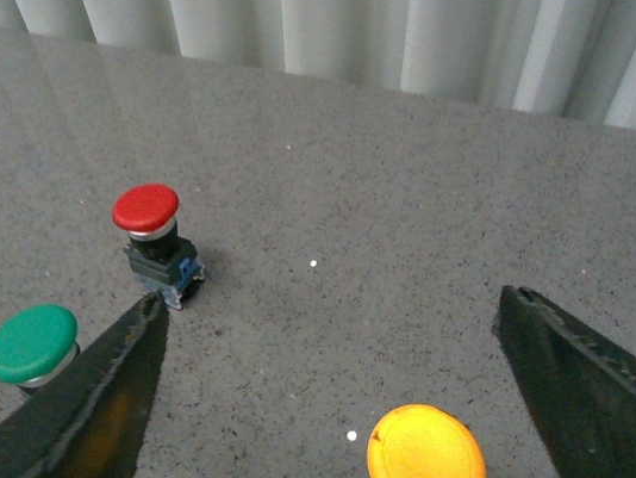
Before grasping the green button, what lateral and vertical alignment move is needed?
11.4cm left / 8.5cm down.
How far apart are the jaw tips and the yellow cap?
9.5cm.
